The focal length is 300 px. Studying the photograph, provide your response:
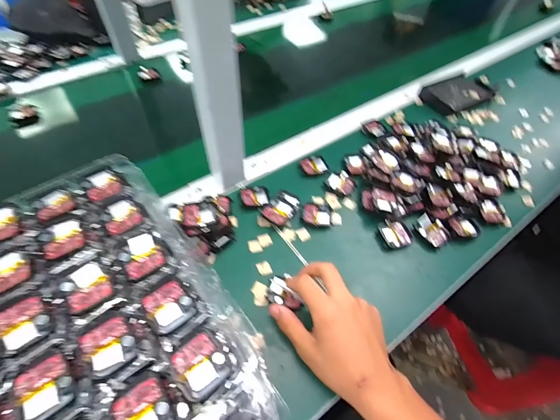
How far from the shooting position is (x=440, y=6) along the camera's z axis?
1.643 meters

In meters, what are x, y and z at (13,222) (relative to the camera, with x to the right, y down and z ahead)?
(-0.261, 0.012, 0.289)

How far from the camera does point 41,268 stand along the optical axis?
0.853 ft

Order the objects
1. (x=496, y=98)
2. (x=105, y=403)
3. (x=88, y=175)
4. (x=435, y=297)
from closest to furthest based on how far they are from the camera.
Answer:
(x=105, y=403) → (x=88, y=175) → (x=435, y=297) → (x=496, y=98)

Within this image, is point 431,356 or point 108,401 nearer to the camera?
point 108,401

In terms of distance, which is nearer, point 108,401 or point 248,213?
point 108,401

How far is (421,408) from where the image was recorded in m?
0.277

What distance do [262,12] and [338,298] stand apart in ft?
2.865

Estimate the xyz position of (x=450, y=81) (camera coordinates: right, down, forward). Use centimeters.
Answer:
(37.7, -28.4, 65.6)

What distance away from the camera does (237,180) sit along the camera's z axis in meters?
0.456

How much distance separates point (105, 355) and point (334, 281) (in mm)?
218

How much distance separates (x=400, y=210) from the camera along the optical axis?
1.400 feet

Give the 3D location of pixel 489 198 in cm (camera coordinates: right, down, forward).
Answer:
(32.4, -1.8, 45.9)

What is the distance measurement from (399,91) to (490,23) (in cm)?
158.7

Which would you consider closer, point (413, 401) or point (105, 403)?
point (105, 403)

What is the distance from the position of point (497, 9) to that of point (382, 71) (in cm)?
141.0

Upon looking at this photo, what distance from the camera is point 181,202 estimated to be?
42.4 cm

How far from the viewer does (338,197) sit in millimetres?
460

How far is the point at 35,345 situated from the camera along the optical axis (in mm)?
230

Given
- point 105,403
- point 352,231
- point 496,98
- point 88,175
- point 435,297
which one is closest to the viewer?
point 105,403

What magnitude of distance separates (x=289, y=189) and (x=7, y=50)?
0.718 meters

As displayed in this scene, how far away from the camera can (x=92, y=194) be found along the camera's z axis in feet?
1.033

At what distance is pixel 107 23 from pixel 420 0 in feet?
3.580
